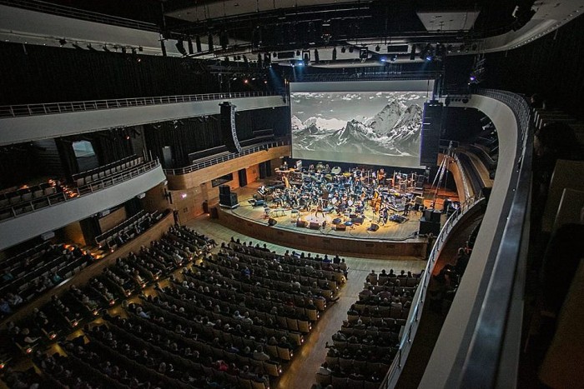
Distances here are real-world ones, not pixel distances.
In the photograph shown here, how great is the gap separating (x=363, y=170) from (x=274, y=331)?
1626 centimetres

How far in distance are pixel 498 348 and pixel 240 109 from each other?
80.9 feet

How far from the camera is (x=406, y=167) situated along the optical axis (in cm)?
2291

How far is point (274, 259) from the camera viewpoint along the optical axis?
14758mm

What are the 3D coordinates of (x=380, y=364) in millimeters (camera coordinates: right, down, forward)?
(2122, 4103, 7949)

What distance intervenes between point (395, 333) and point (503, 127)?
20.8 feet

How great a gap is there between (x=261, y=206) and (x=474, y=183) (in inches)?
487

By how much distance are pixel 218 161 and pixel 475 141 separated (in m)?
17.3

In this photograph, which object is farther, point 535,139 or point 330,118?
point 330,118

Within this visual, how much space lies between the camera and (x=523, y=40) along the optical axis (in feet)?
41.4

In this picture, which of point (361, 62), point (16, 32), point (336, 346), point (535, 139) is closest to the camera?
point (535, 139)

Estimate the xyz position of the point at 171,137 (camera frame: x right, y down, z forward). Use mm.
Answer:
(-7792, -3667, 21312)

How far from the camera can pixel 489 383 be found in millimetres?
731

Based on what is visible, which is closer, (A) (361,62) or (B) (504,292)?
(B) (504,292)

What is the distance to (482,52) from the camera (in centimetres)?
1909

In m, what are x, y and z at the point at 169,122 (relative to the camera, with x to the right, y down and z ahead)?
(-7.71, -4.58, 20.80)

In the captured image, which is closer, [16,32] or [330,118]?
[16,32]

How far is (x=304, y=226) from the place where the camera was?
1833 centimetres

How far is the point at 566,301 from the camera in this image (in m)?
1.27

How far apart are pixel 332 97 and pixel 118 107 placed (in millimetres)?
14161

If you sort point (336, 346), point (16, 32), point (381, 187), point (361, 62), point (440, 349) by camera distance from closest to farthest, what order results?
point (440, 349), point (336, 346), point (16, 32), point (361, 62), point (381, 187)

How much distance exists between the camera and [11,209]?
10555 mm

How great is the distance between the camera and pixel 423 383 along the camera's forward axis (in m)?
2.70
